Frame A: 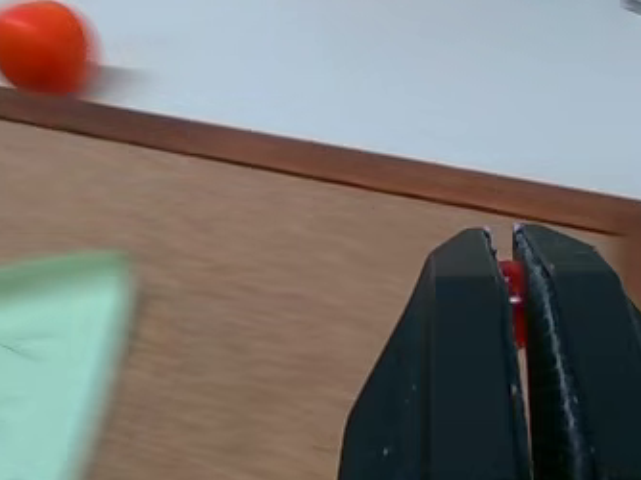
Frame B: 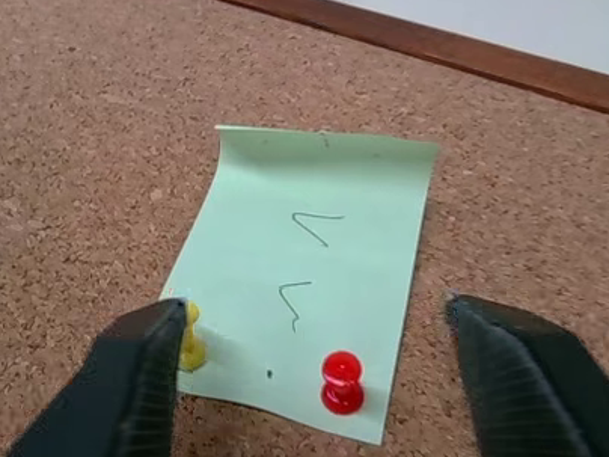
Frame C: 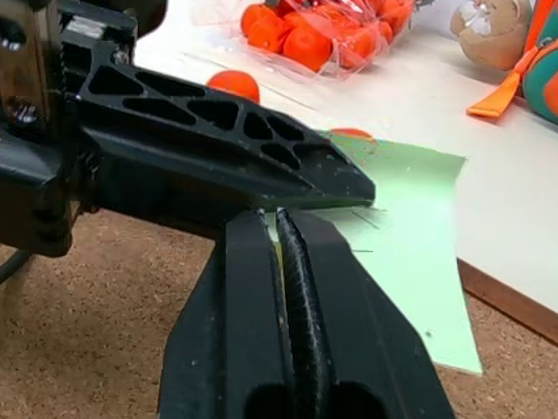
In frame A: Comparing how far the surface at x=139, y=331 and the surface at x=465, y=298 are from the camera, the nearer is the surface at x=465, y=298.
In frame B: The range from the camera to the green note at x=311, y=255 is 134mm.
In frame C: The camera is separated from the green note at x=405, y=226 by 139mm.
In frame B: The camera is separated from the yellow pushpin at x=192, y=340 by 111mm.
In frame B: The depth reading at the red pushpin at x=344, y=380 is 100mm.
